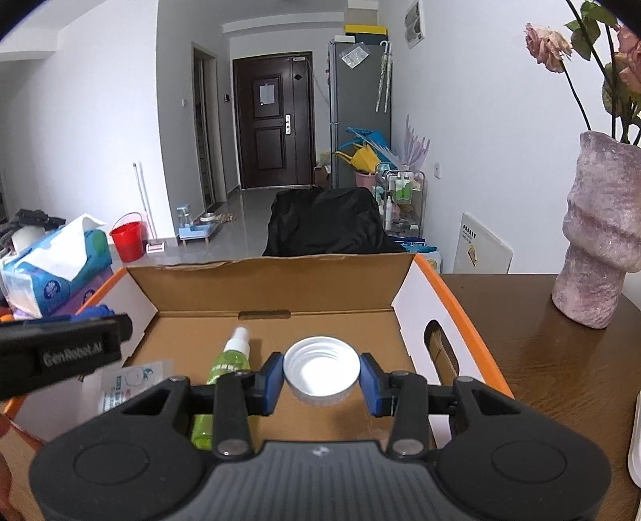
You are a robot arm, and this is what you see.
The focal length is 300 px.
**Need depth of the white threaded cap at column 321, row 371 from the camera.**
5.1 in

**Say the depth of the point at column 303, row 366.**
5.2 in

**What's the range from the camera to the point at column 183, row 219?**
98.9 in

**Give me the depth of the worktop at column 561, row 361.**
9.4 in

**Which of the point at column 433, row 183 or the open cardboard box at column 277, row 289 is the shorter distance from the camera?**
The open cardboard box at column 277, row 289

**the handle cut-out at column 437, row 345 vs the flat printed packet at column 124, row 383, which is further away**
The handle cut-out

